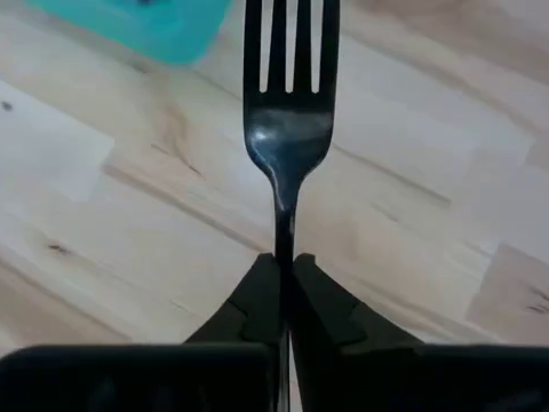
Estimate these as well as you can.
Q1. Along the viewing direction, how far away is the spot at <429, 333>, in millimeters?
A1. approx. 207 mm

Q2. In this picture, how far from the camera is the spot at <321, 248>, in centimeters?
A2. approx. 21.4 cm

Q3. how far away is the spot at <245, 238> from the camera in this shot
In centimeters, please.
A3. approx. 21.5 cm

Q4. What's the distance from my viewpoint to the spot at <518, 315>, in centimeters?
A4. approx. 20.7 cm

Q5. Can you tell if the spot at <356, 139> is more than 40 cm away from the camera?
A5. no

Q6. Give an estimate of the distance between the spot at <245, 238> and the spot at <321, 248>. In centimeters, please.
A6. approx. 4.4 cm

